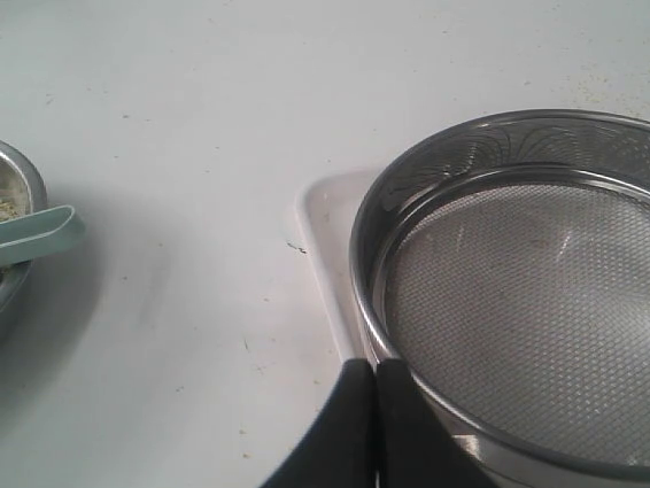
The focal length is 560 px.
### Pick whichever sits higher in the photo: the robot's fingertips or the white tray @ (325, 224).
the white tray @ (325, 224)

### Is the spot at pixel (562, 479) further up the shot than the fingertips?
no

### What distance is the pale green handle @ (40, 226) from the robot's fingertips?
203 millimeters

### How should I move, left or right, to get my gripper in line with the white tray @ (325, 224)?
left

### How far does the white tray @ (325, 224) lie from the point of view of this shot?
337 millimeters

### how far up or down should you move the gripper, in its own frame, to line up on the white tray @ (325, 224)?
32 millimeters down

